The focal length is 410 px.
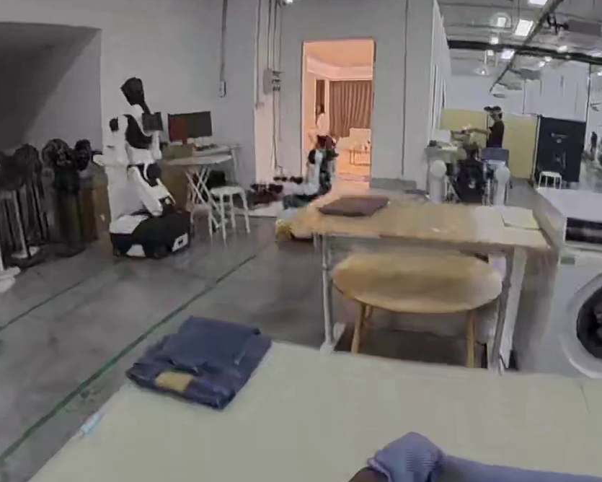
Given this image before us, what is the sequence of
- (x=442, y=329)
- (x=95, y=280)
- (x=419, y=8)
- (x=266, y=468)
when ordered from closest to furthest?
(x=266, y=468) → (x=442, y=329) → (x=95, y=280) → (x=419, y=8)

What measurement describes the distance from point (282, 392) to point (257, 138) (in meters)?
5.469

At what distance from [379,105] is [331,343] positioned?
477.7cm

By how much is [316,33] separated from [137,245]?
14.049 ft

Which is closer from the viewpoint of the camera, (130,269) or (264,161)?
(130,269)

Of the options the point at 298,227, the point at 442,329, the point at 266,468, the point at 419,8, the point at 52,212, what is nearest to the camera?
the point at 266,468

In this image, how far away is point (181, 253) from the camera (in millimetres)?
3674

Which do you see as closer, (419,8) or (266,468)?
(266,468)

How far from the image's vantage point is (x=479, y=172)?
2450 millimetres

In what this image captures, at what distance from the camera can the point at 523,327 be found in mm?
1455

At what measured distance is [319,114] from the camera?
6.534 metres

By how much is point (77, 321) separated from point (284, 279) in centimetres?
149.3

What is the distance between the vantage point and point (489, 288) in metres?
1.579

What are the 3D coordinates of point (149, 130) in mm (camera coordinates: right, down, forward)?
(-1326, -946, 3387)

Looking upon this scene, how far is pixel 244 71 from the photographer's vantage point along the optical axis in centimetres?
564.8

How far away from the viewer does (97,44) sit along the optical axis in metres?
4.035

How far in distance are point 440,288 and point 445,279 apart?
104 millimetres

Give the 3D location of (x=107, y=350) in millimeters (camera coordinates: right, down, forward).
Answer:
(-1129, 578, 2172)

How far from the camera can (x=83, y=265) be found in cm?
355.1

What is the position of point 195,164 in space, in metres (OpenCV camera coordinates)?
(-1.142, -0.823, 4.343)

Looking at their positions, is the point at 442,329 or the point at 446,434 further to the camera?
the point at 442,329

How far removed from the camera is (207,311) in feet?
8.254

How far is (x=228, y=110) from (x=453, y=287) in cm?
503.4
